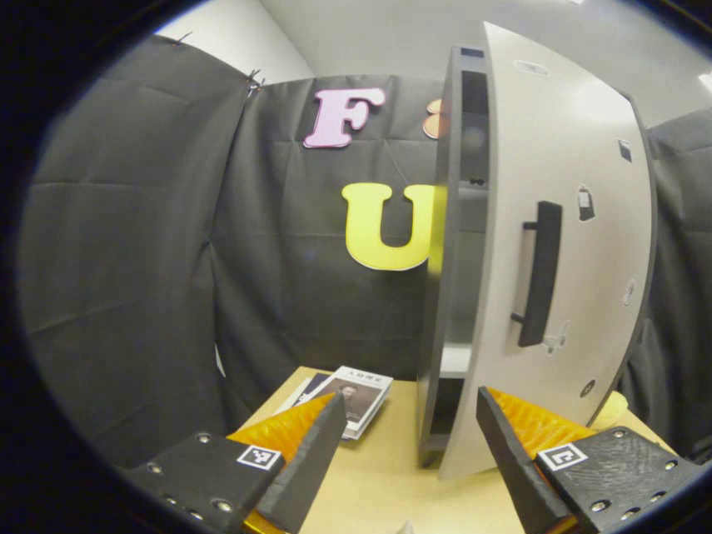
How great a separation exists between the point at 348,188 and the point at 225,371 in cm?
93.3

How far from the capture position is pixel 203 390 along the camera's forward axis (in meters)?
0.761

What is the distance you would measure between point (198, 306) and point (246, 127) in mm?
798

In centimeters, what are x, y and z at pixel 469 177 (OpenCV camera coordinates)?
(27.4, -26.0, 58.8)

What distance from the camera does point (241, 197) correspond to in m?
0.899

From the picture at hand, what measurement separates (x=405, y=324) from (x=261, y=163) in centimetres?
84.8

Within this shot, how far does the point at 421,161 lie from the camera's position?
830 millimetres

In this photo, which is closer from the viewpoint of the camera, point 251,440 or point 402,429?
point 251,440

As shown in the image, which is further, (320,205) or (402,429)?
(320,205)

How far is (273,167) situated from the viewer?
902 millimetres

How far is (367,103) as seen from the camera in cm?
86.5

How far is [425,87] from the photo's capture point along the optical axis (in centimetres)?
82.8

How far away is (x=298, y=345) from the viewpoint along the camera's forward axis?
36.27 inches

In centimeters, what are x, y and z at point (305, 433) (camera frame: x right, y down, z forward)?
(-2.9, 8.7, 10.0)

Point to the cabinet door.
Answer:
[554,249]

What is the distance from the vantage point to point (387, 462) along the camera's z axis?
0.464 m

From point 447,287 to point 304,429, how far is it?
281 millimetres

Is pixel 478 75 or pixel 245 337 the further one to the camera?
pixel 245 337
